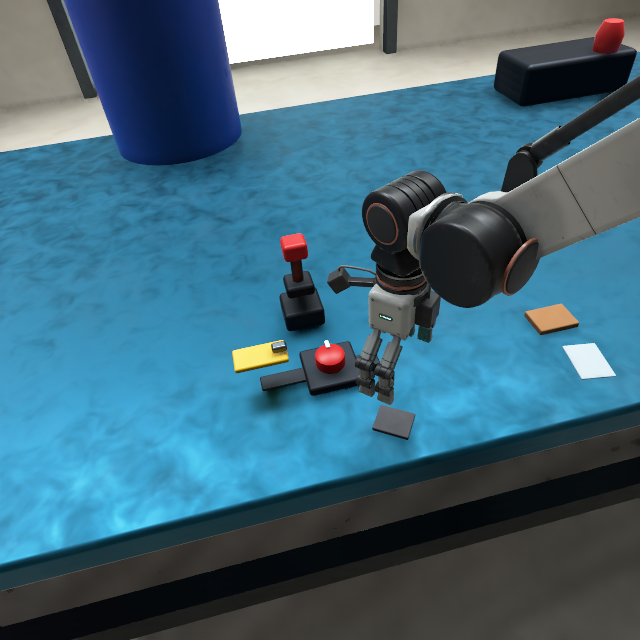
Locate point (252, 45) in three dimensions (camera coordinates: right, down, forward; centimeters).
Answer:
(-71.5, -290.9, 515.9)

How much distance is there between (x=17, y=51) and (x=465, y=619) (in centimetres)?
563.5

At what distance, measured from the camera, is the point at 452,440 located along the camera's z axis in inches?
30.35

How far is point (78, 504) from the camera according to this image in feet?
2.42

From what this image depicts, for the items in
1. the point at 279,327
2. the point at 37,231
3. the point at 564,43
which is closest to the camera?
the point at 279,327

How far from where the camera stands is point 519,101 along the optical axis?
1720mm

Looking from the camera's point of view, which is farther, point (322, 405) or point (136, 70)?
point (136, 70)

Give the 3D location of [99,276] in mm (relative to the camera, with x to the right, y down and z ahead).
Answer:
(-528, -104, 1165)

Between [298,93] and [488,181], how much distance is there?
12.018ft

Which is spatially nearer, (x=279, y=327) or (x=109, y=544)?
(x=109, y=544)

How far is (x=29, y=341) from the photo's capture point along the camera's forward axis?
1.01 m

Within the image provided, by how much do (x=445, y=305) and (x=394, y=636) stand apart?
93.7 centimetres

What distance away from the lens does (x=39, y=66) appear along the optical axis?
4.66m

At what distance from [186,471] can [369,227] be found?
487mm

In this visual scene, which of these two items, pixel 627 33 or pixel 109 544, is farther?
pixel 627 33

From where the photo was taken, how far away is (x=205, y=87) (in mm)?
1500

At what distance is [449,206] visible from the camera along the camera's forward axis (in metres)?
0.47

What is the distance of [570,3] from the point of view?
5.39 meters

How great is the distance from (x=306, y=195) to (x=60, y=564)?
40.75 inches

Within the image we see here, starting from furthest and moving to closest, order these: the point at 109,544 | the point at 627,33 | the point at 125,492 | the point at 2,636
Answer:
the point at 627,33 → the point at 2,636 → the point at 125,492 → the point at 109,544

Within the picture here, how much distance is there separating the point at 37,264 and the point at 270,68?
4.69 metres

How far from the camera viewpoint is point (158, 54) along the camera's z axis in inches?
54.34

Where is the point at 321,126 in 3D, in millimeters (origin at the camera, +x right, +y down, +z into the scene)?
(5, -691, 1738)
